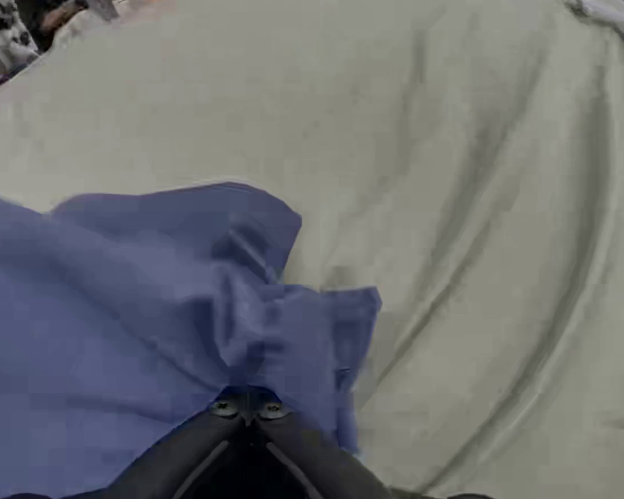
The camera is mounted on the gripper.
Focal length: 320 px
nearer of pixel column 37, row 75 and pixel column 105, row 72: pixel column 105, row 72
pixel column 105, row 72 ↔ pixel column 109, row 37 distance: 10.7 inches
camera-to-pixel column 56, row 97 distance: 12.0 inches
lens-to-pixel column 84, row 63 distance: 14.5 inches
